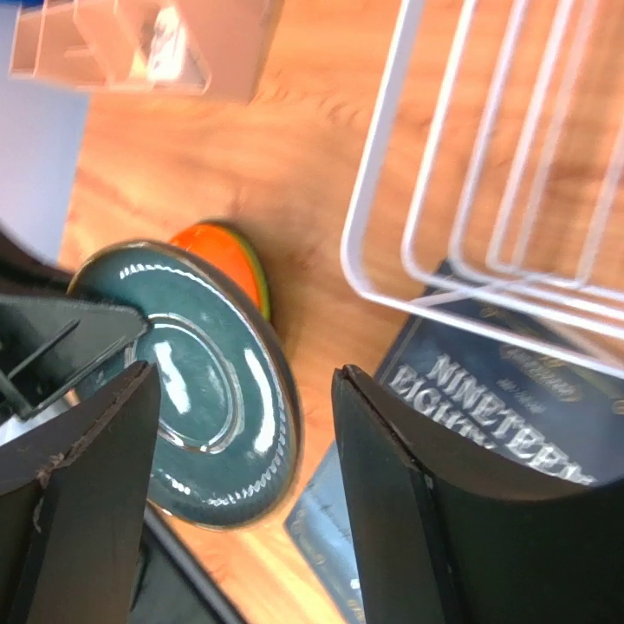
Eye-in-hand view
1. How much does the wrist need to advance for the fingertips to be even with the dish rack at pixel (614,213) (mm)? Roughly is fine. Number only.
113
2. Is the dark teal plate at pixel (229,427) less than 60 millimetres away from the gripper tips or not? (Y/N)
N
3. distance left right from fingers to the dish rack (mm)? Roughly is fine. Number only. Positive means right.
170
